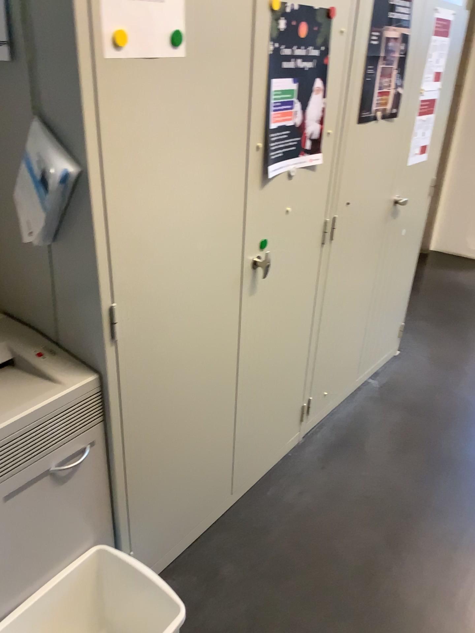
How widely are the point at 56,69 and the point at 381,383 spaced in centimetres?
221

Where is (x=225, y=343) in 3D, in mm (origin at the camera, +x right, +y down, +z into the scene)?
(-35, 104, 1596)

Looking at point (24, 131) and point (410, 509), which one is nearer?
point (24, 131)

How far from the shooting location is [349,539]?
6.00ft

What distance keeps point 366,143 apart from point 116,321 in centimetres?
125

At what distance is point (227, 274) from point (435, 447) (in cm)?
138

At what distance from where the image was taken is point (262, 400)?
1.92m

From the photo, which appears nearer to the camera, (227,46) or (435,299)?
(227,46)

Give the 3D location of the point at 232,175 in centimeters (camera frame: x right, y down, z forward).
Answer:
(-1, -35, 137)

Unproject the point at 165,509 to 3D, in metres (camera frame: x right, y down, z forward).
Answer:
(-0.22, 0.62, 1.62)

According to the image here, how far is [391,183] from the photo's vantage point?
2238 millimetres

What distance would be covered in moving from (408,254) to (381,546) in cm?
138

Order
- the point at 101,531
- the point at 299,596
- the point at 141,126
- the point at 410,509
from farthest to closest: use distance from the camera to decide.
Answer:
the point at 410,509 → the point at 299,596 → the point at 101,531 → the point at 141,126

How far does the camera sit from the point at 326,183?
1.79 meters

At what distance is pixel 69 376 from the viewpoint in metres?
1.22

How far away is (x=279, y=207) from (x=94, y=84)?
2.41ft

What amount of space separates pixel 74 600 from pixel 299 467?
1.03m

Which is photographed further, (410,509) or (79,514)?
(410,509)

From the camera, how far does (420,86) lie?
2084 mm

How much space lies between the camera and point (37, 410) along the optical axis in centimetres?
112

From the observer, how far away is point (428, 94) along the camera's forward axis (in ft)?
7.60

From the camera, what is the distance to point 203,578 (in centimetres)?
168

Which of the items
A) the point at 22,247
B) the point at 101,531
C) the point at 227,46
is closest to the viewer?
the point at 227,46
